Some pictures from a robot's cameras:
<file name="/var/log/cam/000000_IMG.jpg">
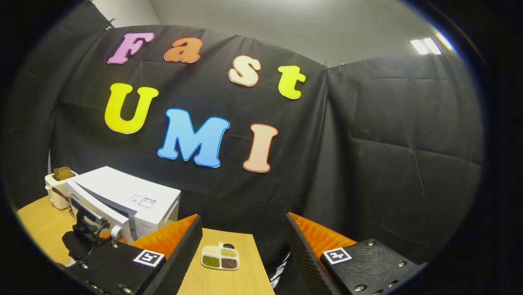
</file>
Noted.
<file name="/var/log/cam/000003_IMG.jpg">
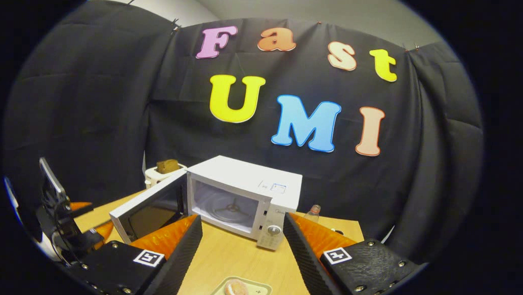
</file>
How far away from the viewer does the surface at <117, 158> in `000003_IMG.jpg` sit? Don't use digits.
Eighty-one centimetres.

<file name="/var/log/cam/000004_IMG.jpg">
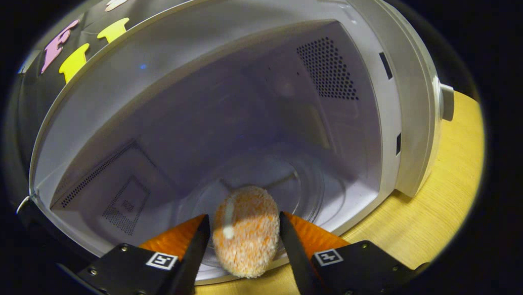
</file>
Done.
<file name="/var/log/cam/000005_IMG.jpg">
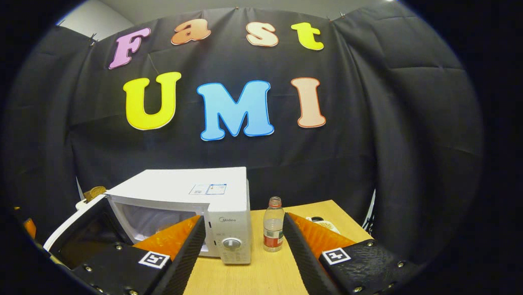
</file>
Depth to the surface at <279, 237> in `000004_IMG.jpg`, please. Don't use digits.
Twelve centimetres.

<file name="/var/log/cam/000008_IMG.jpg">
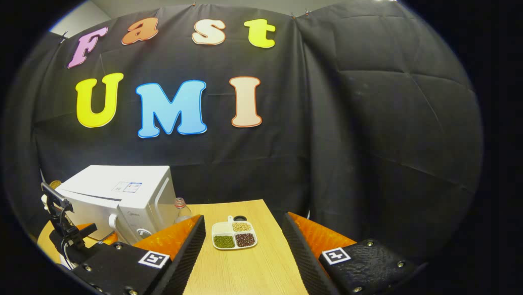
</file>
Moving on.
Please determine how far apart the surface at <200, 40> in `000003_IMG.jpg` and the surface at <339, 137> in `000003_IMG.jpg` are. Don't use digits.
One hundred thirteen centimetres.

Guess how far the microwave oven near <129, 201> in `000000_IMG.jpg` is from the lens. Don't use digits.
Thirty-six centimetres.

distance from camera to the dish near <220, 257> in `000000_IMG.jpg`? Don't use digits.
Fifty centimetres.

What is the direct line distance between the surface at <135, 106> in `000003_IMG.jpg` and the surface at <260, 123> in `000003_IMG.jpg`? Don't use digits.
Eighty-six centimetres.

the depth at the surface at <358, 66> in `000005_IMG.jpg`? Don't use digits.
Seventy-two centimetres.

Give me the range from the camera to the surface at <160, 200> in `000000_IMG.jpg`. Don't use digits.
Forty-seven centimetres.

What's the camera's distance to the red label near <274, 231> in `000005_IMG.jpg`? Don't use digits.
Thirty-seven centimetres.

